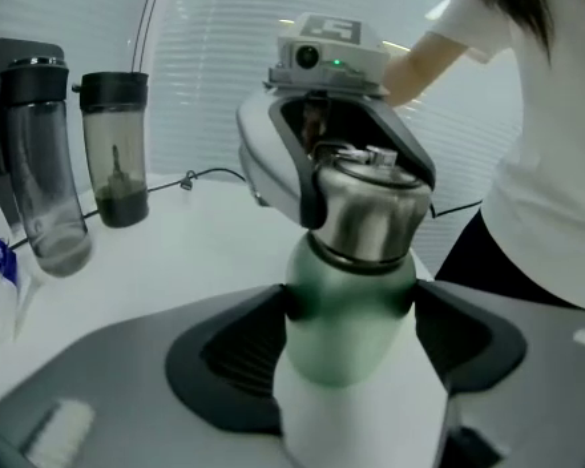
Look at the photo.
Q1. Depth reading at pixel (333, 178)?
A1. Close to 6.5 cm.

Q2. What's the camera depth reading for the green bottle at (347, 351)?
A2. I'd say 10.8 cm.

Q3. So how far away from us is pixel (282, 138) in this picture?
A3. 8.2 cm.

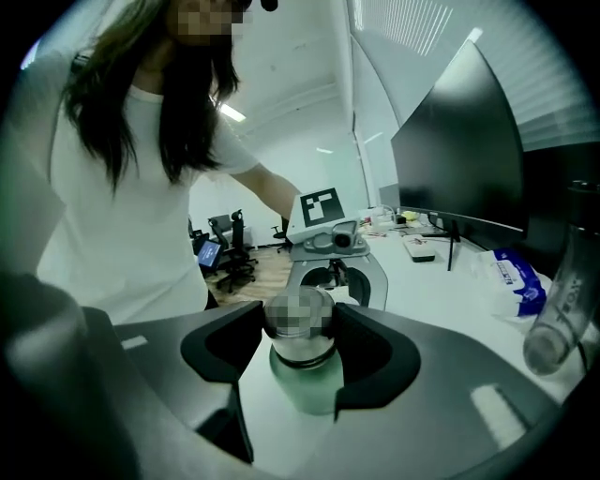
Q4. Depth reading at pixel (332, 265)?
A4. Close to 17.5 cm.

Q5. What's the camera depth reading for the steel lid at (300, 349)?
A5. I'd say 7.5 cm.

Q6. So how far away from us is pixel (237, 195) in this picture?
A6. 397.5 cm.

